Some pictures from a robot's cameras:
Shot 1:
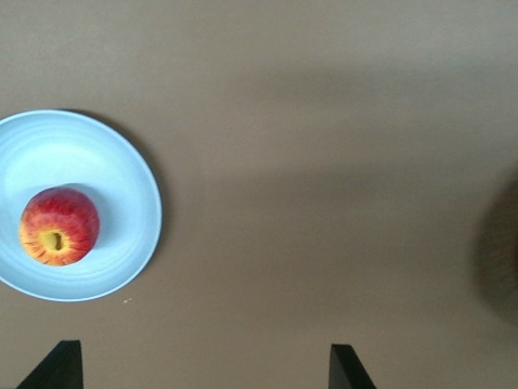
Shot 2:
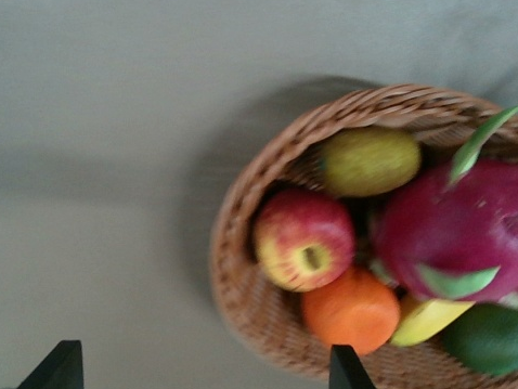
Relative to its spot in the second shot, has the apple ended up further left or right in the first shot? left
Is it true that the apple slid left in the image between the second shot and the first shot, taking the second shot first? yes
